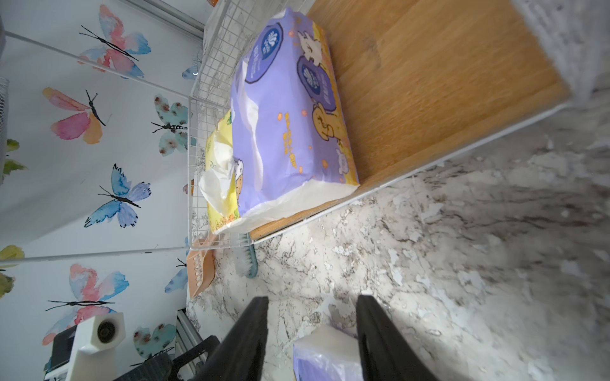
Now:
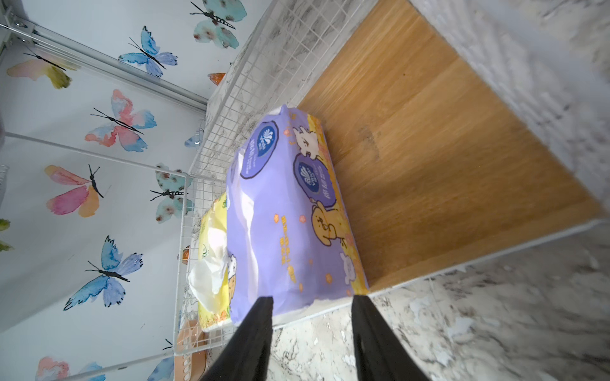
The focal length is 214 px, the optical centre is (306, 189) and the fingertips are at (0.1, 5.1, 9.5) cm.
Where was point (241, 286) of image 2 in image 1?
[248, 181]
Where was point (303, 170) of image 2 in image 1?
[306, 72]
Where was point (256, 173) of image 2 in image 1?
[261, 76]
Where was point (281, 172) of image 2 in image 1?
[285, 71]
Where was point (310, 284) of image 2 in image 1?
[309, 165]
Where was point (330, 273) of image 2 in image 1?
[326, 160]
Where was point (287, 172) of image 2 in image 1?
[290, 71]
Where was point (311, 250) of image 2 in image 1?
[311, 139]
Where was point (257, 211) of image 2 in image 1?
[261, 114]
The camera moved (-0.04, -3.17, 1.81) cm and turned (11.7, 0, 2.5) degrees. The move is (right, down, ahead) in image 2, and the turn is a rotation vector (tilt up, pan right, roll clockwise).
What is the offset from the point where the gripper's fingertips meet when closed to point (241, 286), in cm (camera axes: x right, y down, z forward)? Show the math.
In image 1: (248, 181)
Lens distortion: small, but non-square pixels can throw off triangulation
Estimated depth ~ 14.7 cm
Right of the camera ~ -4.5 cm
Down from the camera ~ 6.2 cm
From the fingertips = (right, down, depth) - fingertips = (-4.5, 6.2, 14.7) - (0.1, 5.1, 9.5) = (-4.6, 1.1, 5.2) cm
Between the fingers? no
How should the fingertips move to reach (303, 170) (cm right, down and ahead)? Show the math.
In image 1: (306, 72)
Lens distortion: small, but non-square pixels can throw off triangulation
Estimated depth ~ 13.8 cm
Right of the camera = (x - centre x) * depth / focal length = (303 - 306) * 13.8 / 214 = -0.2 cm
Down from the camera = (y - centre y) * depth / focal length = (170 - 189) * 13.8 / 214 = -1.2 cm
From the fingertips = (right, down, depth) - fingertips = (-0.2, -1.2, 13.8) - (0.1, 5.1, 9.5) = (-0.3, -6.3, 4.3) cm
Between the fingers? no
